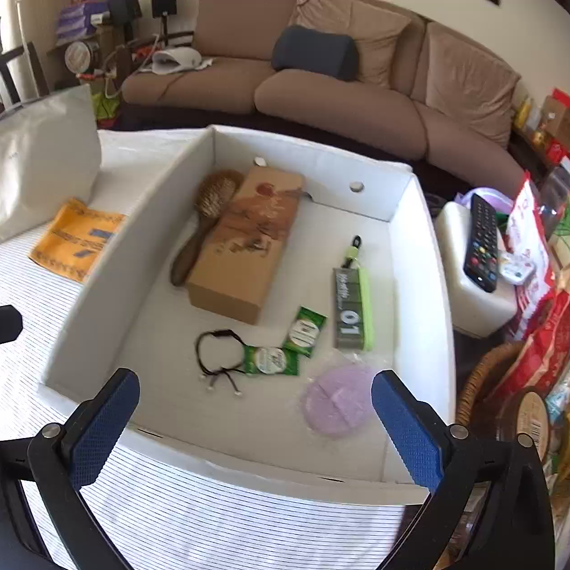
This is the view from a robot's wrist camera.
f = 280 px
the cardboard carton depth from viewpoint ... 30.7 centimetres.
farther from viewpoint the remote control vs the wooden hairbrush ... The wooden hairbrush.
the cardboard carton_width ... 8.4 centimetres.
camera-to-white box distance ... 32.0 centimetres.
distance between the cardboard carton seen at [242, 244] and the wooden hairbrush seen at [206, 208] ... 11.0 centimetres.
